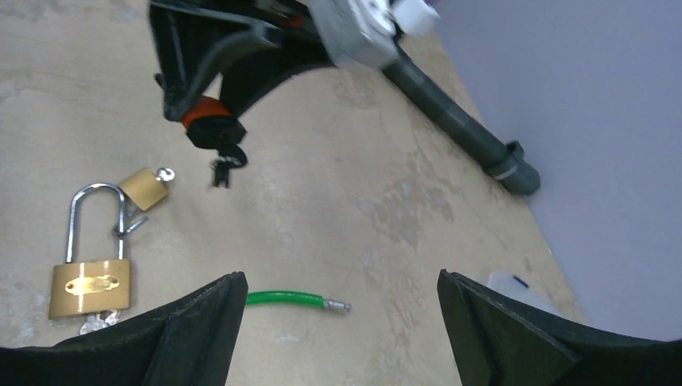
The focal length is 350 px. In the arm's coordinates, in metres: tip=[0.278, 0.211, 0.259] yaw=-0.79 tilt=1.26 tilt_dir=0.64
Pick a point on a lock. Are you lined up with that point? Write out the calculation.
Lock: pixel (91, 283)
Where the gripper would land if it went straight down: (242, 341)
Gap right in the picture ≈ -0.137 m
Gap up in the picture ≈ 0.041 m
Picture right, in the arm's axes = (cos(yaw), sin(yaw)) = (cos(-0.79), sin(-0.79)) = (0.704, -0.710)
Picture up, in the arm's axes = (-sin(yaw), cos(yaw)) = (0.710, 0.704)
Move = gap right * picture right + gap up * picture up = -0.137 * (0.704, -0.710) + 0.041 * (0.710, 0.704) = (-0.067, 0.126) m
Target = tip + move = (0.278, 0.211) + (-0.067, 0.126) = (0.211, 0.337) m
Length of the move = sqrt((-0.067)^2 + 0.126^2) = 0.143 m
Lined up (within 0.02 m)? 0.143 >= 0.02, so no
